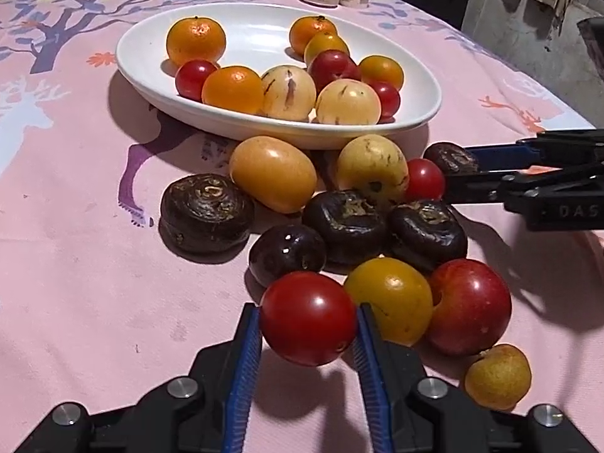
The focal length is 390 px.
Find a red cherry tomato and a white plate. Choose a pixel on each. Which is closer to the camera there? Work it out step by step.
Red cherry tomato: at (306, 312), depth ~ 10.7 cm
White plate: at (257, 29), depth ~ 36.1 cm
Compare the depths: 10.7 < 36.1
Closer: red cherry tomato
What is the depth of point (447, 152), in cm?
23.9
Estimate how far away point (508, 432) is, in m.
0.064
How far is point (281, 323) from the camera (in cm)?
10.7
